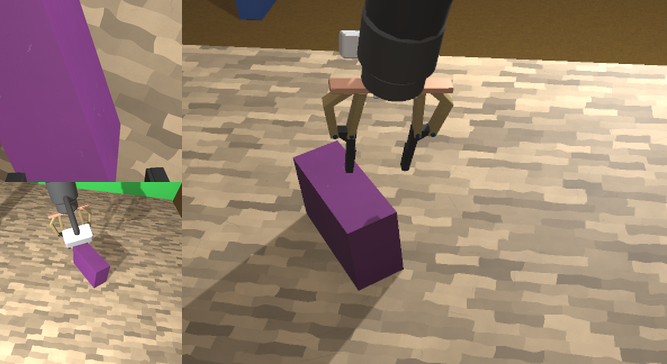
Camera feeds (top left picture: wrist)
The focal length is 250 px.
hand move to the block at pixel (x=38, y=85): 2 cm left, then 2 cm up, then 4 cm forward.
